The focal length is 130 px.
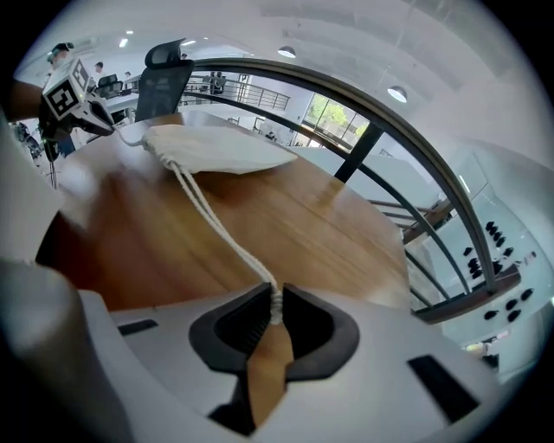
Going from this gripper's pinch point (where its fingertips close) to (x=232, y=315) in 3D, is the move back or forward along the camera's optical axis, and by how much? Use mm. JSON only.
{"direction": "back", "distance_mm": 44}

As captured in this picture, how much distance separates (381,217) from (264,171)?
1.145 feet

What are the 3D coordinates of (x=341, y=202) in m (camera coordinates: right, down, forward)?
(0.159, -0.037, 0.291)

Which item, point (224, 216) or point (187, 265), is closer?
point (187, 265)

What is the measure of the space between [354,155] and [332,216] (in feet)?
1.184

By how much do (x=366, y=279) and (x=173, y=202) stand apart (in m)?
0.322

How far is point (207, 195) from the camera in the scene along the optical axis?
0.610ft

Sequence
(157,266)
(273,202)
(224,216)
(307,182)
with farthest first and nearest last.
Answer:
1. (307,182)
2. (273,202)
3. (224,216)
4. (157,266)

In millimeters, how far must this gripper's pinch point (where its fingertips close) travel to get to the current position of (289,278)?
53

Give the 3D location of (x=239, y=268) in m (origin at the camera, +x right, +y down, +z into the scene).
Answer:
(-0.040, 0.056, 0.138)

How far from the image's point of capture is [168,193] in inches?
6.40

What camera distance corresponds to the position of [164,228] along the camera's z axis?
0.434 feet

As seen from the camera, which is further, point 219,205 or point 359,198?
point 359,198

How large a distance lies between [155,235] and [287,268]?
16.7 cm

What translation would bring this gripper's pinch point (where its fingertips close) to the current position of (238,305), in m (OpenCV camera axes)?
(-0.015, 0.000, -0.037)

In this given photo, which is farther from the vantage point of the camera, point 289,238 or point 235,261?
point 289,238

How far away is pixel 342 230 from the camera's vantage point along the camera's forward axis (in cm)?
23.1

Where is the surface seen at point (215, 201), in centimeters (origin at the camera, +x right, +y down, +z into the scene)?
(-8.9, -2.6, 18.4)

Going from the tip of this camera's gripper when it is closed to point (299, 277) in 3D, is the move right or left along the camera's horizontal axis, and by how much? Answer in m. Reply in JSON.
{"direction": "right", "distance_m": 0.038}

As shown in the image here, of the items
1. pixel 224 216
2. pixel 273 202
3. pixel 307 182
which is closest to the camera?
pixel 224 216

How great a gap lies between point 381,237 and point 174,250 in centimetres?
39.3

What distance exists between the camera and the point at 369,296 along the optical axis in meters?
0.161

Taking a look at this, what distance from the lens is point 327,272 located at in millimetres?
169

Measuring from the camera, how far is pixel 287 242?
180mm

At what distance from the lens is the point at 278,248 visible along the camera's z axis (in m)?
0.170

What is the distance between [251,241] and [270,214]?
58 mm

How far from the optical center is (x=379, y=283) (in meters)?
0.181
